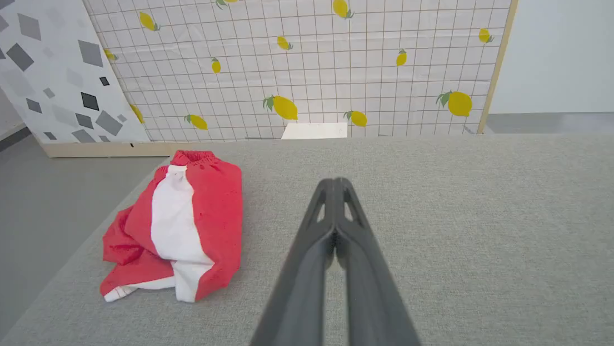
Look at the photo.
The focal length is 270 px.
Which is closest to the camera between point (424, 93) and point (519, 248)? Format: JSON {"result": "point (519, 248)"}
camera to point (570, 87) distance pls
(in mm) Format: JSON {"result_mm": 934}
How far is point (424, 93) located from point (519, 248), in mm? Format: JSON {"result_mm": 724}
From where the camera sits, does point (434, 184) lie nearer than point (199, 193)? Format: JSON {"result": false}
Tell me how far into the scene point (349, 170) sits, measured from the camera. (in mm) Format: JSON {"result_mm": 362}
